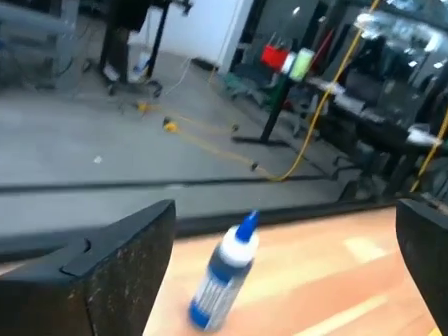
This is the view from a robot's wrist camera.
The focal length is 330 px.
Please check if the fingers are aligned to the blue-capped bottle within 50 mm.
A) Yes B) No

B)

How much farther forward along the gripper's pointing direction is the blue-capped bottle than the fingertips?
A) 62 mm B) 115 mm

B)

